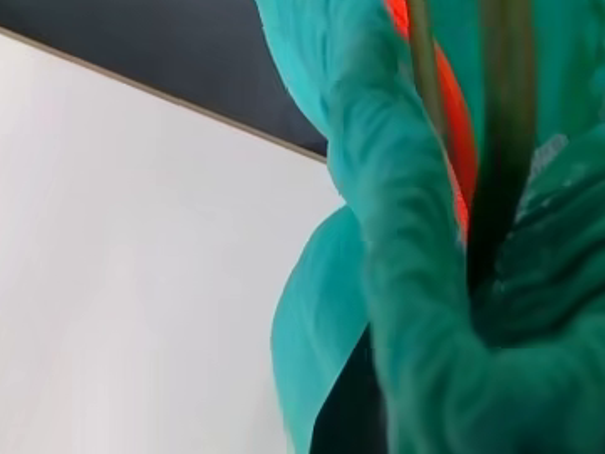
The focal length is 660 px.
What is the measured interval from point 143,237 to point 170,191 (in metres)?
0.024

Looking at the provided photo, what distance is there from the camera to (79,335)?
0.305 metres

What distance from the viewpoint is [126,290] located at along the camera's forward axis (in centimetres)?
30.6

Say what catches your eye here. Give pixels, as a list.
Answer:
- thin wire (404, 12)

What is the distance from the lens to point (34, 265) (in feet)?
1.056

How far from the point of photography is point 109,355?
0.299 meters

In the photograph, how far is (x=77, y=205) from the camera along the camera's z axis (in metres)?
0.326

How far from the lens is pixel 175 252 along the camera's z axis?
305mm

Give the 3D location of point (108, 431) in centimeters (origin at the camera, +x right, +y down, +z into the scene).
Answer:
(-8.0, 8.6, 28.9)

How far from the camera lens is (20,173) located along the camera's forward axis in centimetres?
33.9

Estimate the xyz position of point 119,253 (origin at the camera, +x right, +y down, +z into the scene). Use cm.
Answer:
(-8.2, 1.2, 31.2)

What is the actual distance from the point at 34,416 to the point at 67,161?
11.8 cm

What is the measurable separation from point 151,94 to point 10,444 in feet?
0.556

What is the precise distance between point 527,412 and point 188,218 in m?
0.259

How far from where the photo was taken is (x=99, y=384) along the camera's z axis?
29.6cm
